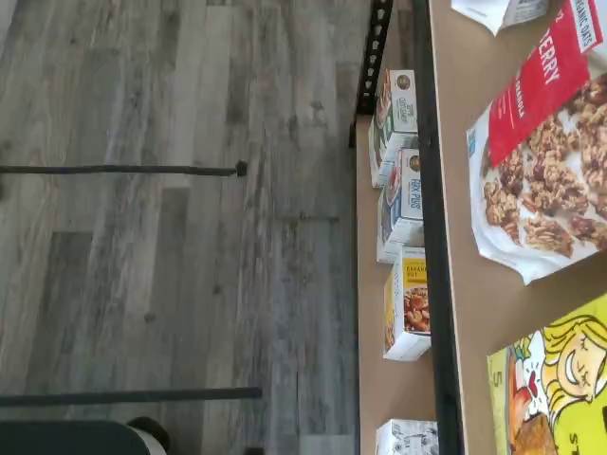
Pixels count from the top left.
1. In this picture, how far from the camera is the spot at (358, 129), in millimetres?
1169
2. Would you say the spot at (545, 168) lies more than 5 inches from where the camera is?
yes
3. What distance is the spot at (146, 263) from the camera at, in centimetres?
113.4
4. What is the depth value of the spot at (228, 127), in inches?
49.8
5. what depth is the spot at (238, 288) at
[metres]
1.114
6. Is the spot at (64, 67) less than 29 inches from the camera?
no
